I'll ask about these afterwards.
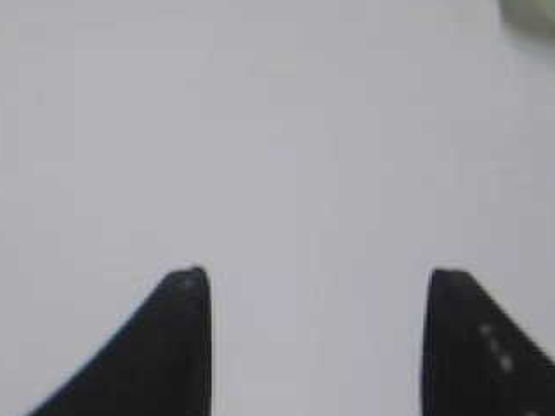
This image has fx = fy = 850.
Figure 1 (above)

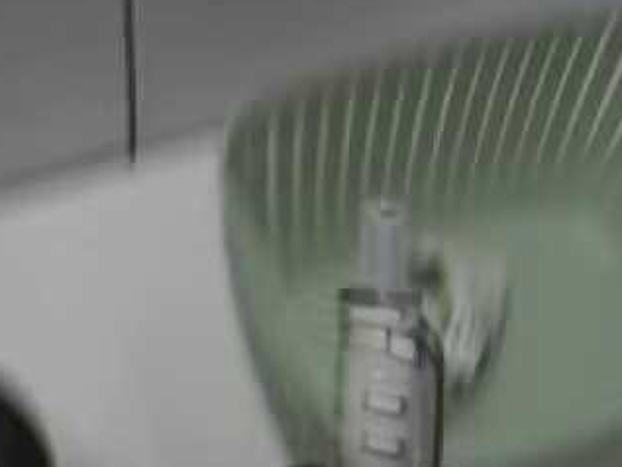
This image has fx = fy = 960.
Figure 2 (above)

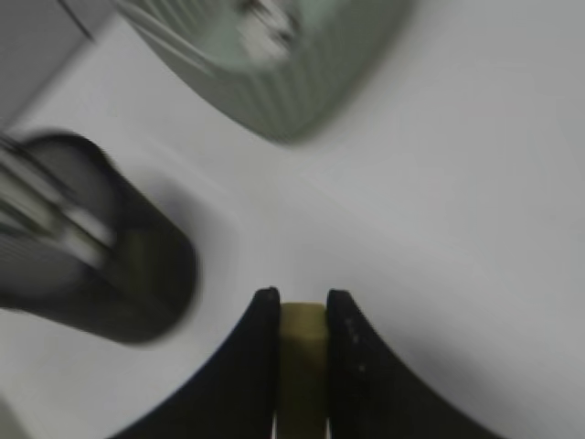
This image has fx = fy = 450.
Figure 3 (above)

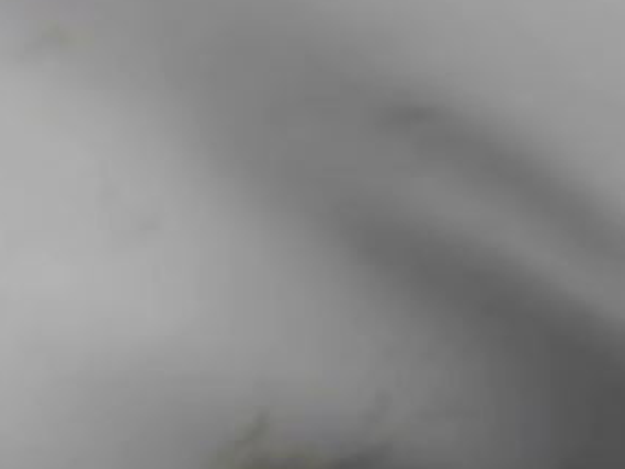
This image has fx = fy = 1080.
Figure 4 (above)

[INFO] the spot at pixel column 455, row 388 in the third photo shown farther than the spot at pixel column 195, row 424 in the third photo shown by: 17.2 centimeters
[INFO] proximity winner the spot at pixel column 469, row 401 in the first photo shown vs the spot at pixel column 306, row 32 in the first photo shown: the spot at pixel column 469, row 401 in the first photo shown
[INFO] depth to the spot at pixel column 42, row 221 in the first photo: 43.0 centimeters
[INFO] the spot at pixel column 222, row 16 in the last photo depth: 13.1 centimeters
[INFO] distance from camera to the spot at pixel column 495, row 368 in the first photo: 9.2 centimeters
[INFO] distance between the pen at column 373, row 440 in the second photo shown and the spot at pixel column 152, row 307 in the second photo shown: 27.3 centimeters
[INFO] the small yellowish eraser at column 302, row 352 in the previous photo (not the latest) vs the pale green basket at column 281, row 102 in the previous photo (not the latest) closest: the small yellowish eraser
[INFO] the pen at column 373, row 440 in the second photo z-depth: 11.6 centimeters
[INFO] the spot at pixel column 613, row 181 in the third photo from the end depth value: 43.8 centimeters
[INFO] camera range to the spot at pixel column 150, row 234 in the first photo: 42.6 centimeters
